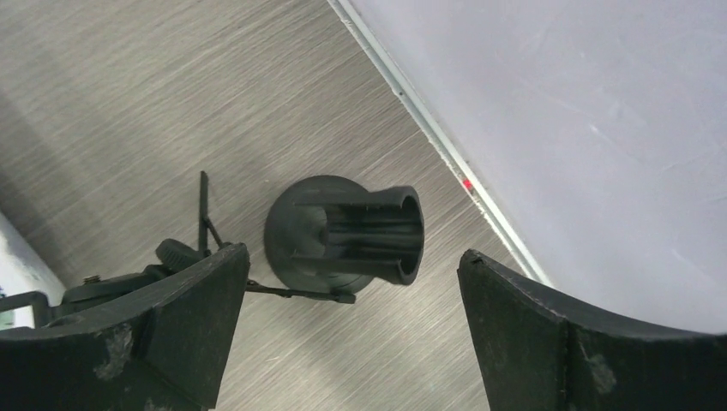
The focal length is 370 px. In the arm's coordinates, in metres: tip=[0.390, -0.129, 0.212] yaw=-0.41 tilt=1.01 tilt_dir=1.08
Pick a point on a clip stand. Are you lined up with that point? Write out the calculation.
Clip stand: at (344, 231)
Spot straight below the gripper: (348, 255)
Gap right in the picture ≈ 0.000 m
Gap up in the picture ≈ 0.011 m
Picture right, in the arm's axes = (cos(yaw), sin(yaw)) = (cos(-0.41), sin(-0.41)) = (0.917, -0.399)
Picture up, in the arm's axes = (-sin(yaw), cos(yaw)) = (0.399, 0.917)
Move = gap right × picture right + gap up × picture up = 0.000 × (0.917, -0.399) + 0.011 × (0.399, 0.917) = (0.004, 0.010) m
Goal = tip + move = (0.390, -0.129) + (0.004, 0.010) = (0.394, -0.119) m
Distance to move = √(0.004² + 0.010²) = 0.011 m
Lined up (within 0.02 m)? 0.011 < 0.02, so yes
